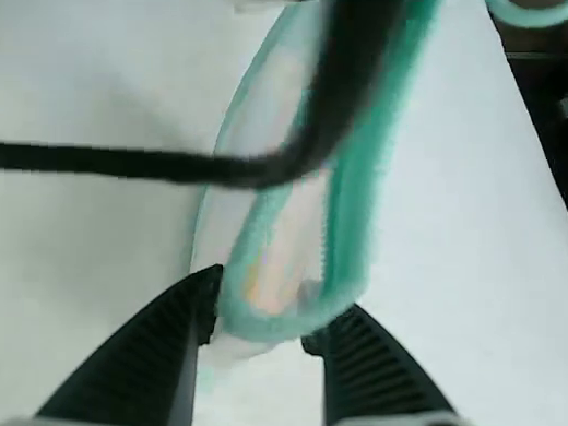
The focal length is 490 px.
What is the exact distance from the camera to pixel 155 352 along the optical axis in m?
0.101

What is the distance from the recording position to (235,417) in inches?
10.69

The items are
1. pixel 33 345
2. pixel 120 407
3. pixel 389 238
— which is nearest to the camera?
pixel 120 407

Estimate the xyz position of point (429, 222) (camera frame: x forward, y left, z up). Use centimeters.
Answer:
(36.6, -10.8, -0.7)

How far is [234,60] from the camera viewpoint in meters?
0.324

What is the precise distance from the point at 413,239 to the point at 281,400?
0.147m

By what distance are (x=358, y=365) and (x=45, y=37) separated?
0.855 feet

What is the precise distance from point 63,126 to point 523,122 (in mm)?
371

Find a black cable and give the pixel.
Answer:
(81, 157)

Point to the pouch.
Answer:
(279,212)

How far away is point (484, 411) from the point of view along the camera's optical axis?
34.7 cm

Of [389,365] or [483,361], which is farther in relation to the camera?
[483,361]

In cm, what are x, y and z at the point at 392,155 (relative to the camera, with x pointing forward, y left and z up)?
(36.5, -8.0, 4.2)

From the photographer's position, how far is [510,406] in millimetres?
357

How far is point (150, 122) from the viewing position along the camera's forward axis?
0.950 feet

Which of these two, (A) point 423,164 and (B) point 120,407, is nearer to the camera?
(B) point 120,407

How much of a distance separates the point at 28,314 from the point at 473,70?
0.381 metres

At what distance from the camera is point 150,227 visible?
27.6 centimetres

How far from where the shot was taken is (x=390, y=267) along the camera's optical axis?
1.120ft
